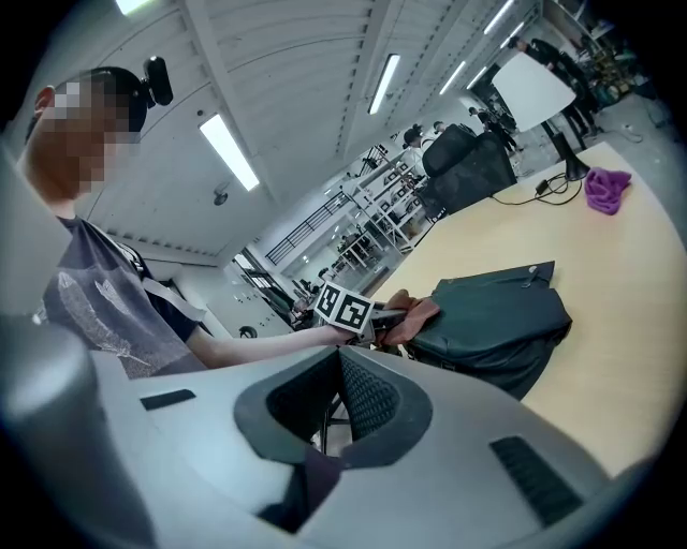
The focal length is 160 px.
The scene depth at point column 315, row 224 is 3.81 m.
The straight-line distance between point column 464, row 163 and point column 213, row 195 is 2.85 m.
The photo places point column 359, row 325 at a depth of 0.27 m.
